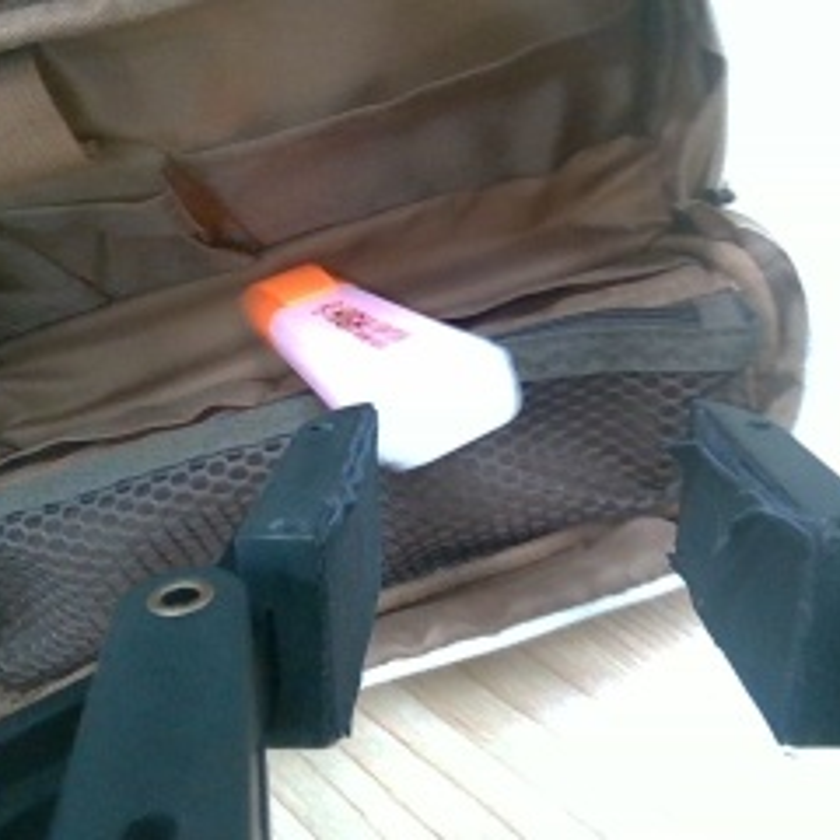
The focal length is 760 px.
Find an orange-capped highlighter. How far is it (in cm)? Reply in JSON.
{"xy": [372, 355], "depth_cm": 13.6}
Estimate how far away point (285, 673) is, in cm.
7.3
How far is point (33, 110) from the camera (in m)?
0.13
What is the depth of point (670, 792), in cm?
14.6
